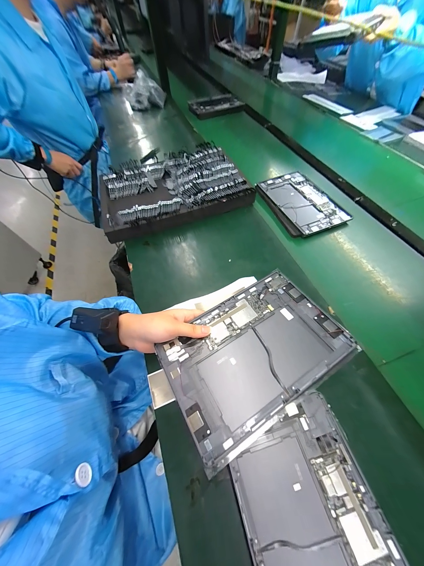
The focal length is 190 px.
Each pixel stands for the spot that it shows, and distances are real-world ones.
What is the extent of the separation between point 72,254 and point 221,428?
166.9cm

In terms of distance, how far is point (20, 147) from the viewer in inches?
23.32

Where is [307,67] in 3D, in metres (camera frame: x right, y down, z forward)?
(0.723, -1.624, 1.416)

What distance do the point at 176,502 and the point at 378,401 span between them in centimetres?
34.4

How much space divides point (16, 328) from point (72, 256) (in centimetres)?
150.9

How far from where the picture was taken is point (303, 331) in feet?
0.957

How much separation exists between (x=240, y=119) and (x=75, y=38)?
3.441 feet

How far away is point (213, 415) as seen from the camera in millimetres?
239

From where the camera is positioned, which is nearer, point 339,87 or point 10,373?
point 10,373

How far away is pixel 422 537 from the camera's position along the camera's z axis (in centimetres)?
23.9

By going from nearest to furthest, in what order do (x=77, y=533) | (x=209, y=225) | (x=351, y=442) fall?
1. (x=77, y=533)
2. (x=351, y=442)
3. (x=209, y=225)

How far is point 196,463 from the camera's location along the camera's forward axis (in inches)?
11.02

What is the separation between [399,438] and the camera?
277 mm

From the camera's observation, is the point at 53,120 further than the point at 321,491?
Yes

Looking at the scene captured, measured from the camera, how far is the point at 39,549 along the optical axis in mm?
137

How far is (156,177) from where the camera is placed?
2.049 ft

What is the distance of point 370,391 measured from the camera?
313 mm

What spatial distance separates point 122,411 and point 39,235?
192.7 centimetres

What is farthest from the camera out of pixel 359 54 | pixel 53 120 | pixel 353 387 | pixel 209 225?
pixel 359 54

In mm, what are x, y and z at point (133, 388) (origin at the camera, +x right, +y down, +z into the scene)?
(-185, 248, 443)

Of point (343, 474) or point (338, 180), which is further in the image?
point (338, 180)

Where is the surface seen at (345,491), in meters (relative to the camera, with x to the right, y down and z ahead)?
(0.173, 0.270, 0.243)

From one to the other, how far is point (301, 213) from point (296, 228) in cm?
6.6
